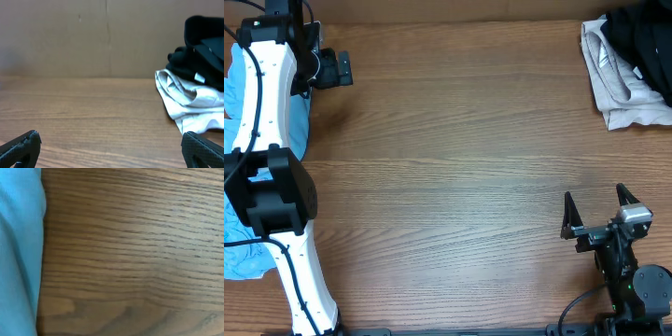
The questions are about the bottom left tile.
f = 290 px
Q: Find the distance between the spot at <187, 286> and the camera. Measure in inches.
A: 7.8 in.
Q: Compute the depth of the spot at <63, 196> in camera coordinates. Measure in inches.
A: 8.0 in.
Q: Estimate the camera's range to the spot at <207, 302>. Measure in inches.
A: 7.8 in.
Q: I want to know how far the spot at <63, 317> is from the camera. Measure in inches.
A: 8.2 in.
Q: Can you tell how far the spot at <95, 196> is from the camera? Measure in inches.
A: 7.9 in.
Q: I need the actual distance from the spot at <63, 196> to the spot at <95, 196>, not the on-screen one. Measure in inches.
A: 0.8 in.
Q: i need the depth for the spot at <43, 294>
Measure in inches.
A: 8.2 in.
